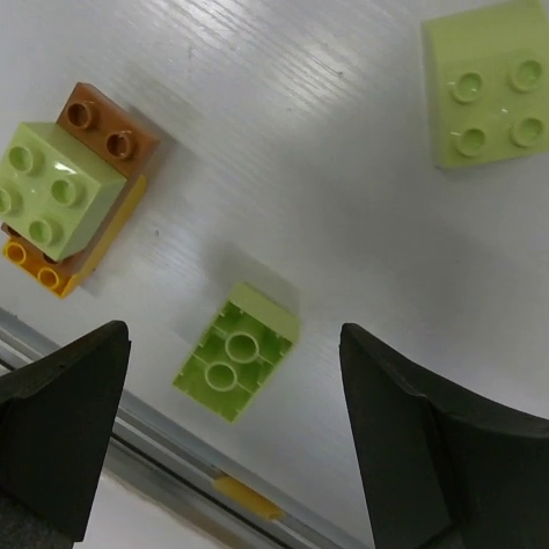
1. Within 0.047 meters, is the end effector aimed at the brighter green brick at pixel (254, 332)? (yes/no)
Yes
